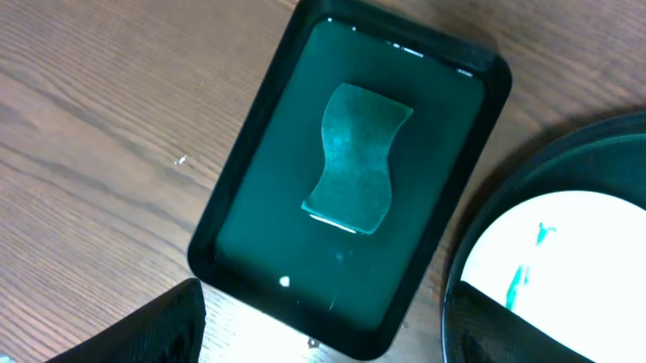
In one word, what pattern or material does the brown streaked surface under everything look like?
Wood
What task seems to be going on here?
The gripper seems to be about to handle or move items between the two containers.
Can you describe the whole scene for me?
A dark green rectangular tray with a raised rim sits at an angle on a brown wood-grain surface, with a small green piece with curved sides inside it. At the right edge is part of a round dark container holding something white with teal marks. Dark gripper fingers reach in from the bottom of the view.
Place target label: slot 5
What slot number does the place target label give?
The place target label gives slot 5.
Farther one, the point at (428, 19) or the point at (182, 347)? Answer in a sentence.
From the camera's viewpoint, the farther of the point at (428, 19) and the point at (182, 347) is the point at (428, 19).
